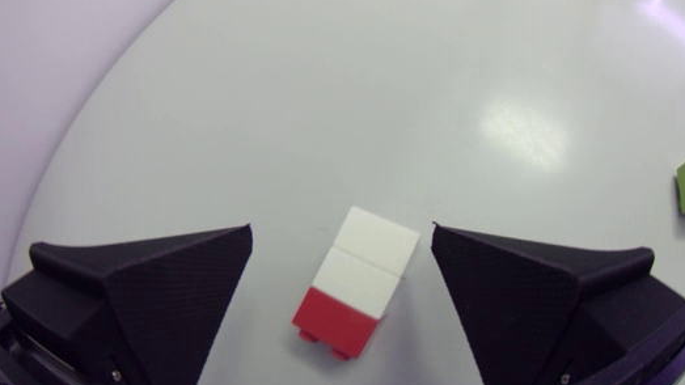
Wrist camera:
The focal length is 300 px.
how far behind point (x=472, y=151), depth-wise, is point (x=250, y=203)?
0.025 metres.
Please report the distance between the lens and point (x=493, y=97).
0.154 metres.
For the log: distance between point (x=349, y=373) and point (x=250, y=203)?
0.111 metres.
